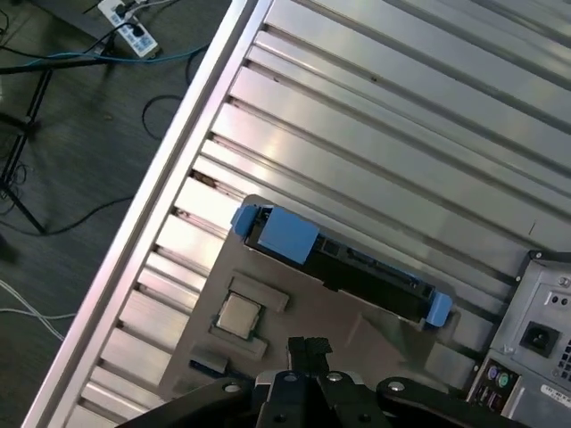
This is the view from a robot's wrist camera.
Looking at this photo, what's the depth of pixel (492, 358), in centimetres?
The depth is 32.0 centimetres.
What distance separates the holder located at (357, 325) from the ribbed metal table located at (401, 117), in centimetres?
Close to 20.5 centimetres.
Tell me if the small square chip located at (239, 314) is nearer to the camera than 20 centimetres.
No.
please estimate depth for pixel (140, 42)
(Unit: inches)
46.2 inches, roughly.
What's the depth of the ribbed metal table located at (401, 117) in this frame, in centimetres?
Around 34.5 centimetres.
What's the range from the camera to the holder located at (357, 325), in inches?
The holder located at (357, 325) sits about 12.9 inches away.
